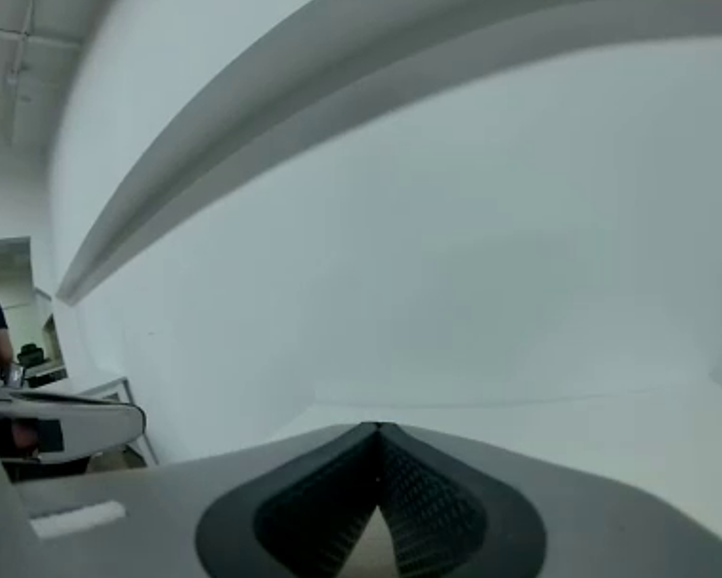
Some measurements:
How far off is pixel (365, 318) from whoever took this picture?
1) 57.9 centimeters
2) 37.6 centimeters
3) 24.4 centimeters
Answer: 1
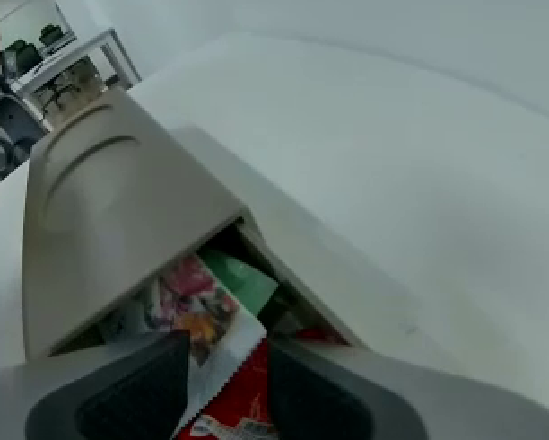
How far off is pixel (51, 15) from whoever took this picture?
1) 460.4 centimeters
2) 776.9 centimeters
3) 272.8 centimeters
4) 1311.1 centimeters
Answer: 3
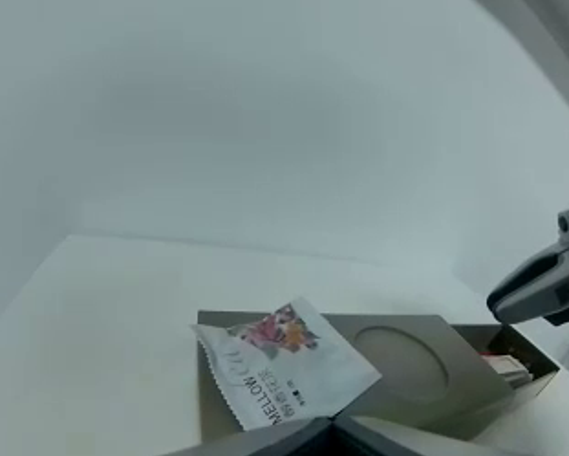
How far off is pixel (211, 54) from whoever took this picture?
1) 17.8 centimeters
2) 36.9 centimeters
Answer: 2
